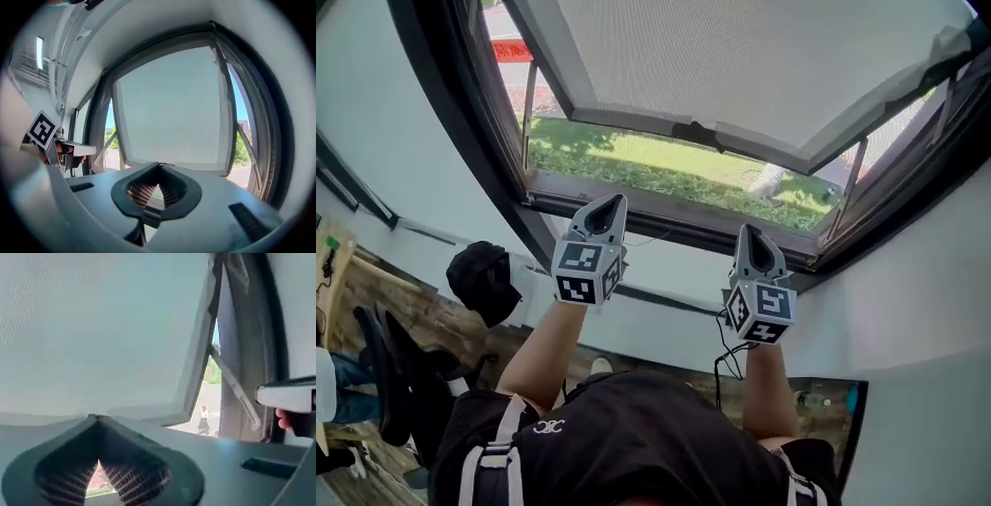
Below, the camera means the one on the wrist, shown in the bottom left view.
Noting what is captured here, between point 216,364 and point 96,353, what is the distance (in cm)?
43.0

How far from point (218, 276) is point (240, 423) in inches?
19.77

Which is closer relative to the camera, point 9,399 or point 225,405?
point 9,399

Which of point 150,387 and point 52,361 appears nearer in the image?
point 52,361

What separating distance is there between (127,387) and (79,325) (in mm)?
246

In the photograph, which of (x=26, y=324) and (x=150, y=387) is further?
(x=150, y=387)

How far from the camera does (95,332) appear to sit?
0.40m

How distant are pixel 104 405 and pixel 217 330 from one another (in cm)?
47.8

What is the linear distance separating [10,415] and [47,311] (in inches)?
12.35

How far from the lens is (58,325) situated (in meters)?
0.34

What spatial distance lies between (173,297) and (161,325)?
9.7cm

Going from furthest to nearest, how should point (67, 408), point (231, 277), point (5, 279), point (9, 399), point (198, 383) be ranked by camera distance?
point (198, 383)
point (231, 277)
point (67, 408)
point (9, 399)
point (5, 279)

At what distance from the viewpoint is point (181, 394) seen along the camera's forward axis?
68.2cm

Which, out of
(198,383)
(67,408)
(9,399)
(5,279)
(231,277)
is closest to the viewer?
(5,279)

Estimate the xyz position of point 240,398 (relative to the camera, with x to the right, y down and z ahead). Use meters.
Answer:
(0.262, 0.068, 0.557)

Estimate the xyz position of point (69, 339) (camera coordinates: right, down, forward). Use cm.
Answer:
(-21.6, -9.3, 36.6)

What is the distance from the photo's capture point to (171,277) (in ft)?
1.52

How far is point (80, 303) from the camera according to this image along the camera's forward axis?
0.34m

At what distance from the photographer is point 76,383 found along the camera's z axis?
42.7 cm

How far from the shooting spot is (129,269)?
0.38m

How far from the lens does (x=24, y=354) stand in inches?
12.47

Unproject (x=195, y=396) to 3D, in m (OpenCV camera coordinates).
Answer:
(0.144, 0.067, 0.687)

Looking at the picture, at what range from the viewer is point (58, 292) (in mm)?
302
